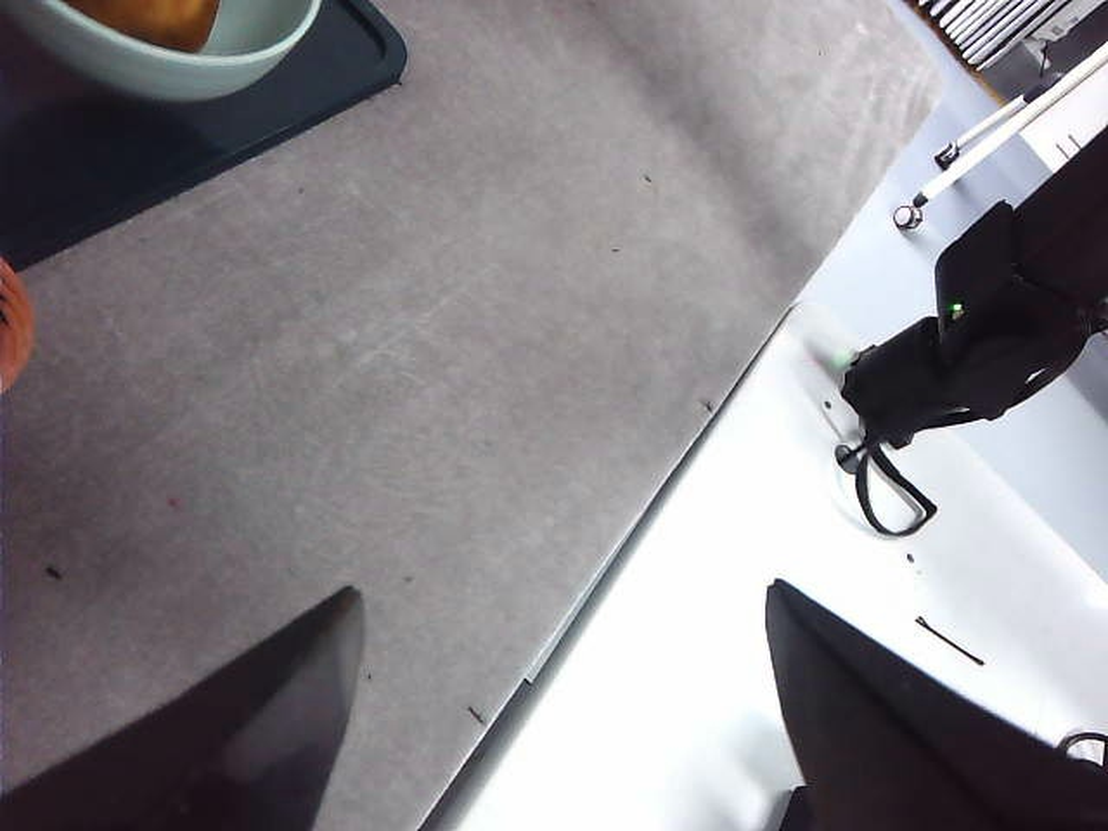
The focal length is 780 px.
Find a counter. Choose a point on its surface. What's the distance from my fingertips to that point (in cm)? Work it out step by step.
Where the fingertips would meet: pixel (573, 605), depth: about 12.3 cm
Counter: pixel (435, 383), depth: about 36.7 cm
Forward = object depth - fingertip depth = 36.7 - 12.3 = 24.4 cm
Right of the fingertips: about -6.3 cm
Down from the fingertips: about -4.5 cm
Total distance = sqrt(forward^2 + right^2 + down^2) = sqrt(24.4^2 + (-6.3)^2 + (-4.5)^2) = 25.6 cm
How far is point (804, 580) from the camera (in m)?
0.437
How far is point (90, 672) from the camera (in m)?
0.256
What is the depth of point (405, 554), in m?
0.326
